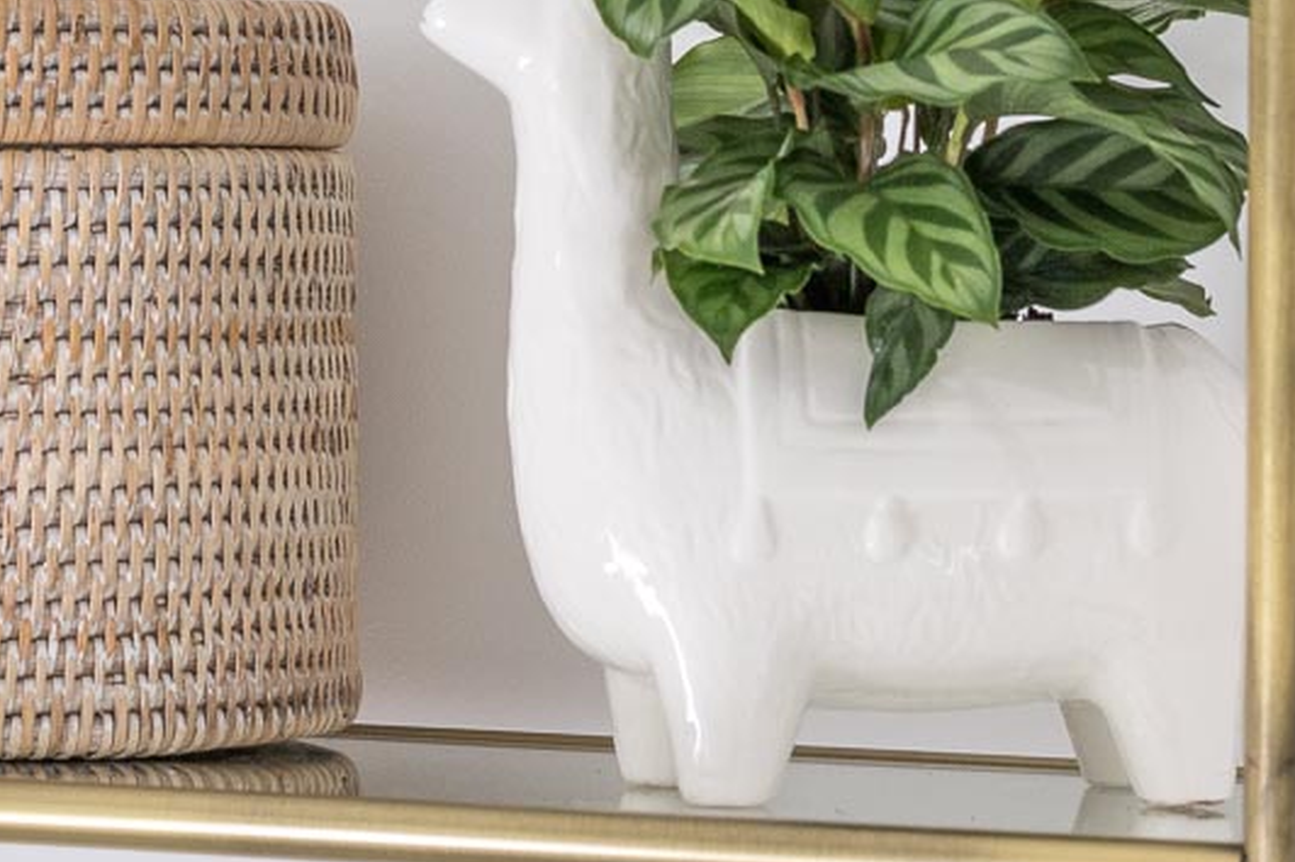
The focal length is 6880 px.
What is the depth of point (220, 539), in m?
1.58
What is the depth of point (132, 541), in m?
1.56
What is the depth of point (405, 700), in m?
1.70
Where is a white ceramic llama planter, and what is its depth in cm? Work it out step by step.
Position in the image: (828, 502)
Edge pixels: (427, 20), (1232, 758)
Apparent size = sqrt((1232 - 427)^2 + (758 - 20)^2) = 1092 px
Physical size: about 23.4 cm
Distance = focal length * physical size / apparent size = 6880 * 23.4 / 1092 = 147.4 cm
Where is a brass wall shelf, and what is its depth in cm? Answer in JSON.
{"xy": [492, 797], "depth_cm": 149.4}
